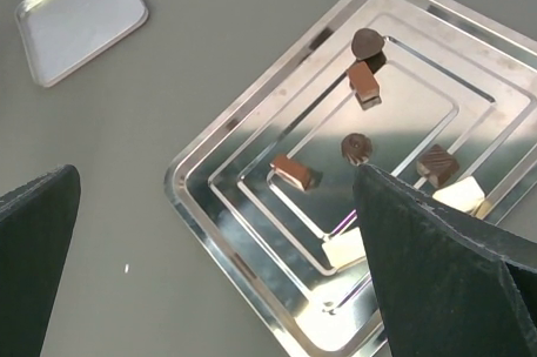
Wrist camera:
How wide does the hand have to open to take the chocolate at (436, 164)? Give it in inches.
1.1
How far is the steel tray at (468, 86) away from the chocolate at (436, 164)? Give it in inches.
3.5
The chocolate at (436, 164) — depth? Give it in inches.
15.5
